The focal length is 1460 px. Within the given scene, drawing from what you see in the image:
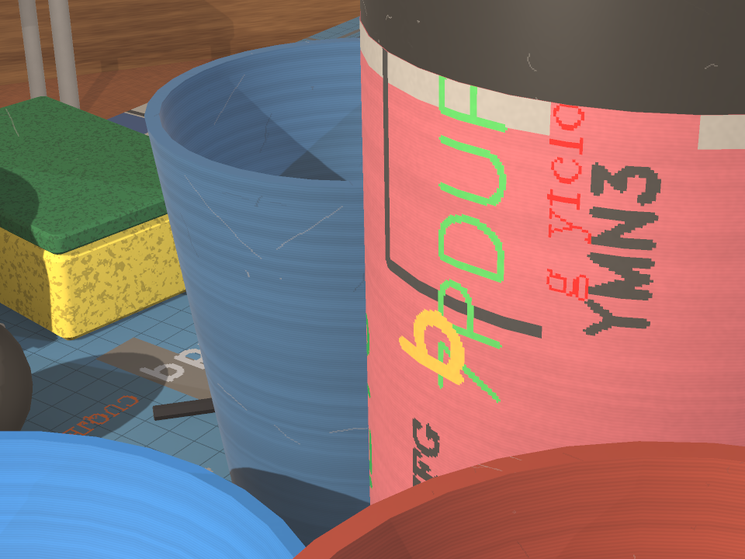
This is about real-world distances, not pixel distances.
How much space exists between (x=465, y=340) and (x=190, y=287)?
0.461 ft

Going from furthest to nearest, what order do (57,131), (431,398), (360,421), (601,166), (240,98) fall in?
1. (57,131)
2. (240,98)
3. (360,421)
4. (431,398)
5. (601,166)

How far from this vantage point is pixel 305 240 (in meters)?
0.269

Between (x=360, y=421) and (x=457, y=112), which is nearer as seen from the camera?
(x=457, y=112)

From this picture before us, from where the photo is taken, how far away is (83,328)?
0.418 metres

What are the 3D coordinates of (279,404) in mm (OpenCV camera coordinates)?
(-19, 25, 295)

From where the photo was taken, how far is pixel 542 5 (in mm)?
146

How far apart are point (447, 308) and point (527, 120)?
27mm

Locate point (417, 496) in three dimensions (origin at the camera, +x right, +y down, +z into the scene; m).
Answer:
(0.005, 0.022, 0.149)

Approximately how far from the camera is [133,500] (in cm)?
27.6

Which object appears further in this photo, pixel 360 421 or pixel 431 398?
pixel 360 421

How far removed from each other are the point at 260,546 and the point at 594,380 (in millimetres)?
110

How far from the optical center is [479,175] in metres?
0.159

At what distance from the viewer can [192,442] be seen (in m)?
0.370

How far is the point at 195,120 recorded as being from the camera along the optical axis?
12.63 inches

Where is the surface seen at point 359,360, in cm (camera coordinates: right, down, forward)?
(-0.2, 1.6, 28.3)

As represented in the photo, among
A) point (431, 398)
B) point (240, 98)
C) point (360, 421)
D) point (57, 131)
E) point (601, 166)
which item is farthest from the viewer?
point (57, 131)

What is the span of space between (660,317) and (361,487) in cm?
15.4

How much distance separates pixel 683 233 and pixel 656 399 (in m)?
0.020

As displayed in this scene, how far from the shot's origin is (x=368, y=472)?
299 mm

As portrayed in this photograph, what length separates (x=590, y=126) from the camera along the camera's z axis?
0.489 feet
